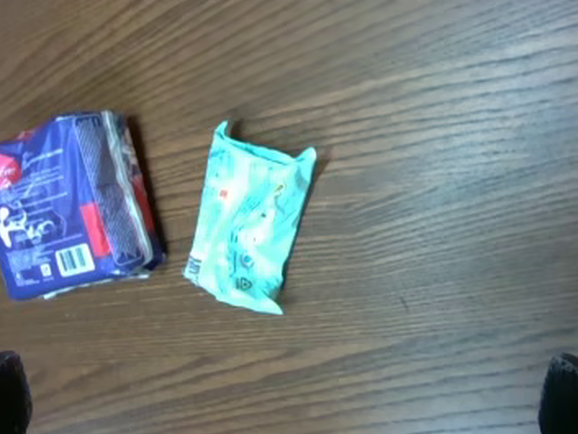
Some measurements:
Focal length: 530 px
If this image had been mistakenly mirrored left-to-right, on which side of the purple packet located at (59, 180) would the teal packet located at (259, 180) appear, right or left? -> Left
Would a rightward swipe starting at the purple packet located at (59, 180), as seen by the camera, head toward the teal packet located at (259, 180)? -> Yes
